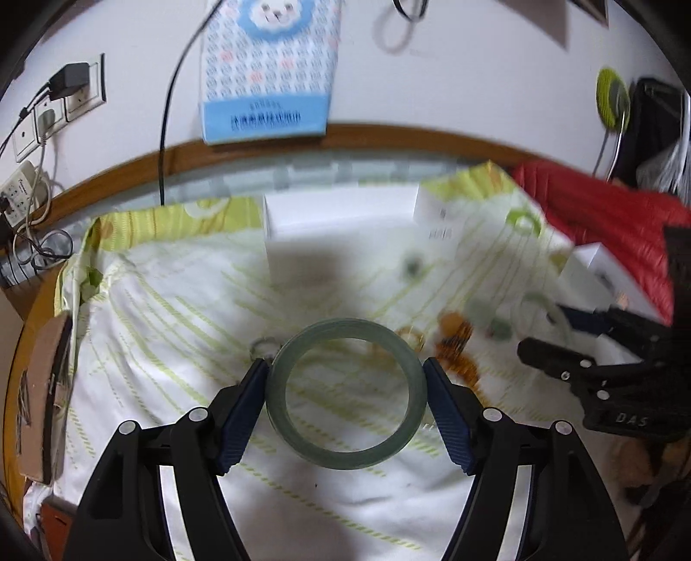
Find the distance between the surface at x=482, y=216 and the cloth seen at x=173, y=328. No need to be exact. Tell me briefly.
Around 40 cm, point to point.
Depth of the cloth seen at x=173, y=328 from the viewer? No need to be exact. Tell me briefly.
It's roughly 18 cm from the lens.
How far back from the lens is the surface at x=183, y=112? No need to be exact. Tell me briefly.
25 cm.
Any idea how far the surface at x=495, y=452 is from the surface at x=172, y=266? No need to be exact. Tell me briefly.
They're about 29 cm apart.
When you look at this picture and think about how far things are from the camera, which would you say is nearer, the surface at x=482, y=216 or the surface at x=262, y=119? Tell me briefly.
Closer: the surface at x=262, y=119
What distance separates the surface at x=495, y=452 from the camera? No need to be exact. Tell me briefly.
Estimated at 6 cm.
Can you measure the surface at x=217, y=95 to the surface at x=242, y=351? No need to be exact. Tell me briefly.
I'd say 26 cm.
